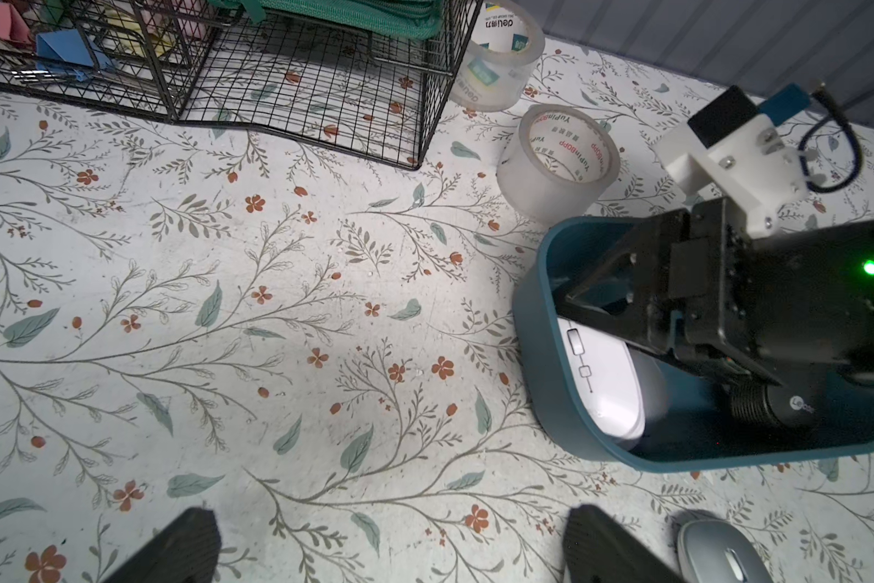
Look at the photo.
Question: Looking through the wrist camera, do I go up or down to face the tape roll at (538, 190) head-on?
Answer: up

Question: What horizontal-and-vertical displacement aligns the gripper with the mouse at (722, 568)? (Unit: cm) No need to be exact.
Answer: right by 21, down by 15

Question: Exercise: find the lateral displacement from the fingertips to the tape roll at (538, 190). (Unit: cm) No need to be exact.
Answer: right by 13

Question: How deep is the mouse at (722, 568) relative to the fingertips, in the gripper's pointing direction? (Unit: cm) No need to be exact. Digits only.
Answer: 8

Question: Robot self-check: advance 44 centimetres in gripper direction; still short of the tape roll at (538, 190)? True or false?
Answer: False

